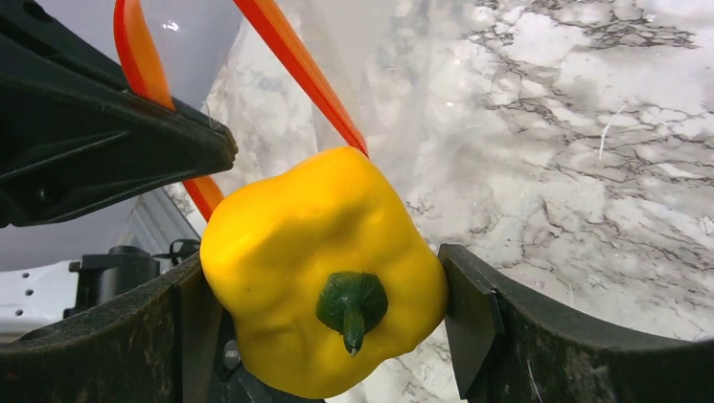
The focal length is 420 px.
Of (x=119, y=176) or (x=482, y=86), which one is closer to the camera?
(x=119, y=176)

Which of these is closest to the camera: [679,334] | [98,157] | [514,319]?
[514,319]

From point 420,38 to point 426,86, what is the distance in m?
0.06

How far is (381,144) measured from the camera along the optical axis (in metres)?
0.40

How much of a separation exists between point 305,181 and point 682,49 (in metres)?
0.29

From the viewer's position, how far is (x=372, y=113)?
0.42m

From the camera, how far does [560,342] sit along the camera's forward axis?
65 mm

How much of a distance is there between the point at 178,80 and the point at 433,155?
465mm

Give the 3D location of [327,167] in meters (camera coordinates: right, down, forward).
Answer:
(-0.008, -0.009, 0.118)

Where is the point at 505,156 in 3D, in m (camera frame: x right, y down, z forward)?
(0.115, -0.035, 0.323)

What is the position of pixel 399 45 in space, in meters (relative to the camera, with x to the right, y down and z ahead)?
(0.043, -0.158, 0.419)

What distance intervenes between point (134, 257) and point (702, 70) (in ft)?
1.61

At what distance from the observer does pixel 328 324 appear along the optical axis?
112 millimetres

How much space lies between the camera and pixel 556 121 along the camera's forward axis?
1.002 feet

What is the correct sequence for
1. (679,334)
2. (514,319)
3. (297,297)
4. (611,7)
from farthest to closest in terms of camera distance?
(611,7) > (679,334) > (297,297) > (514,319)

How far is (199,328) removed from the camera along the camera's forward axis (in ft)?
0.37

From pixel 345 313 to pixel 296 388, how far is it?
2.9cm

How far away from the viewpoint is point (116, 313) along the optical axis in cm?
8.4

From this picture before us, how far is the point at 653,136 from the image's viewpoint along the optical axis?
26.5 cm

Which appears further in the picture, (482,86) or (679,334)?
(482,86)

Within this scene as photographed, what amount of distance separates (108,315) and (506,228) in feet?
0.91

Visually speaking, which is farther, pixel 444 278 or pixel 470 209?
pixel 470 209

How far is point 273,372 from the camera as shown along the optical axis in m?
0.12
